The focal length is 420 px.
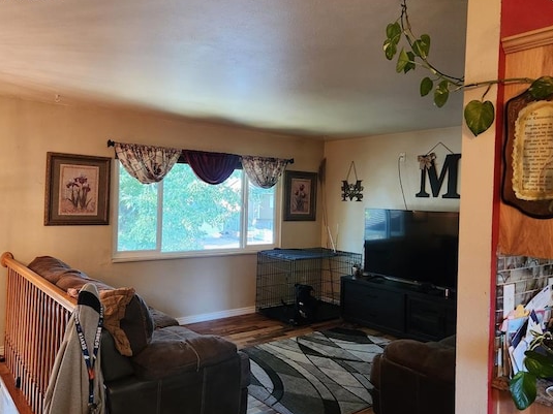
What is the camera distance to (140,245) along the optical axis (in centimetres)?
444

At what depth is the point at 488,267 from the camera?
1.40 metres

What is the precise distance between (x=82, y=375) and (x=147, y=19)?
1701 millimetres

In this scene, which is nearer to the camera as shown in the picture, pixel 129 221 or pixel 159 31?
pixel 159 31

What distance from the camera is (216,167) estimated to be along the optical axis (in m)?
4.80

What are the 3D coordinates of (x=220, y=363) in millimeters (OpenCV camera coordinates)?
(-341, 958, 2530)

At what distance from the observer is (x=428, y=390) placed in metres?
2.33

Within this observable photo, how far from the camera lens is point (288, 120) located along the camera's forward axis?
440 cm

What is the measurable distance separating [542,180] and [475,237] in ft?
0.87

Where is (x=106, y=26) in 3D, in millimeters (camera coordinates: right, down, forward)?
(-824, -878, 2007)

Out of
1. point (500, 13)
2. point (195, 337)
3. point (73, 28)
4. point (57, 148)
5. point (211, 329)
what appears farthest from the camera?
point (211, 329)

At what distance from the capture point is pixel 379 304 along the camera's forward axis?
4700 mm

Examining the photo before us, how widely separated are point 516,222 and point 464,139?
0.33m

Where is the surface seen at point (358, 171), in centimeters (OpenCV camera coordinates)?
(107, -46, 555)

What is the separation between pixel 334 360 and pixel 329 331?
0.83 m

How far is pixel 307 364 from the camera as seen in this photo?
3729 mm

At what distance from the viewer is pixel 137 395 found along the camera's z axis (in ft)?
7.15

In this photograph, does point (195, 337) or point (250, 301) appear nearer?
point (195, 337)

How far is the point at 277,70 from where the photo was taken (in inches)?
106

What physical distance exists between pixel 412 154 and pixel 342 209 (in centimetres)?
125

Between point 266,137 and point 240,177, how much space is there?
61cm

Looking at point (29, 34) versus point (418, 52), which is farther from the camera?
point (29, 34)

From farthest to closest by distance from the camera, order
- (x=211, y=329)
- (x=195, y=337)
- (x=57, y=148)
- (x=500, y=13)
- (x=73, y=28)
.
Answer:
(x=211, y=329) → (x=57, y=148) → (x=195, y=337) → (x=73, y=28) → (x=500, y=13)
